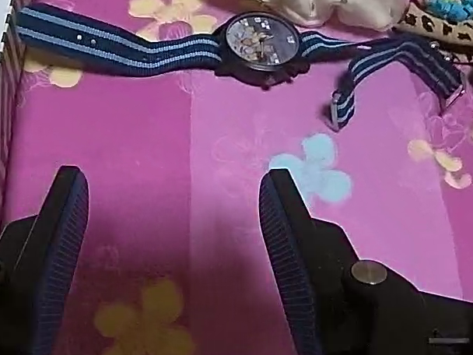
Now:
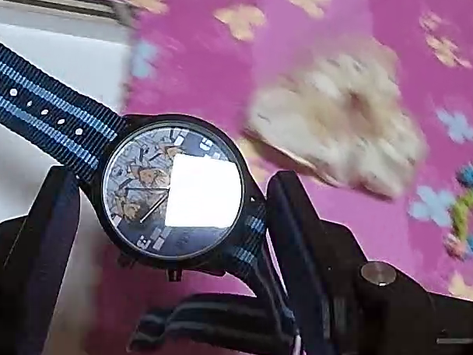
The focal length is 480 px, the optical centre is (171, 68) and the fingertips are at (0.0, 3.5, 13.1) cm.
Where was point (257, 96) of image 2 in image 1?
out of view
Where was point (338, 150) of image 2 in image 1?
out of view
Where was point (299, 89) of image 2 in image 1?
out of view
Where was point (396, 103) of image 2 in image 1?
out of view
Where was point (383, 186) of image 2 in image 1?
[361, 14]
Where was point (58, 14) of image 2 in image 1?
out of view
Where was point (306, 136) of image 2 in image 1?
out of view
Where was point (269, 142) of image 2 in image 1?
out of view
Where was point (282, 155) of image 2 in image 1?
out of view
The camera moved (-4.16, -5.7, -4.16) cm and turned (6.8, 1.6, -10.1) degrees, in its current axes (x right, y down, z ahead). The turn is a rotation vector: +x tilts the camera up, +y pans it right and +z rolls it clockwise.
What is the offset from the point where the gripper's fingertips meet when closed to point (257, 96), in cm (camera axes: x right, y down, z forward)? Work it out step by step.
Same point in image 1: out of view, so can't triangulate
Estimated depth ~ 30.4 cm
Right of the camera ~ 5.6 cm
Down from the camera ~ 1.8 cm
From the fingertips = (right, down, depth) - fingertips = (5.6, 1.8, 30.4) - (0.0, 3.5, 13.1) = (5.6, -1.7, 17.3) cm
Between the fingers? no
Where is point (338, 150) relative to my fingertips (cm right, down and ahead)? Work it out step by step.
Same point in image 1: out of view, so can't triangulate
Estimated depth ~ 27.5 cm
Right of the camera ~ 10.2 cm
Down from the camera ~ 5.0 cm
From the fingertips = (right, down, depth) - fingertips = (10.2, 5.0, 27.5) - (0.0, 3.5, 13.1) = (10.2, 1.5, 14.4) cm
Between the fingers? no
